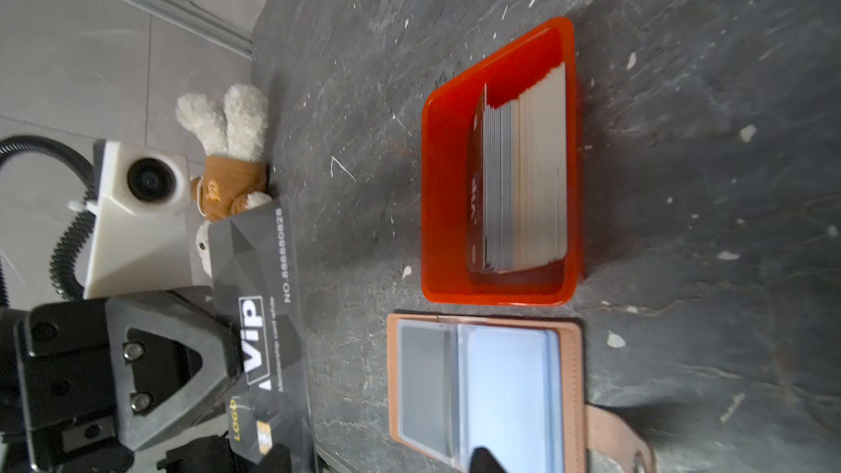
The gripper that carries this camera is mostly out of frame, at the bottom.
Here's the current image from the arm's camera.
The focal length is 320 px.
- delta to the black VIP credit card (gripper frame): Left: 4 cm / up: 5 cm / forward: 4 cm
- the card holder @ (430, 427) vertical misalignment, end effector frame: Down: 12 cm
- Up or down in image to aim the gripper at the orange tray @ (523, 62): Up
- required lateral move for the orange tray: Right
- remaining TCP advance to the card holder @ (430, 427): 11 cm
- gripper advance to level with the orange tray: 14 cm
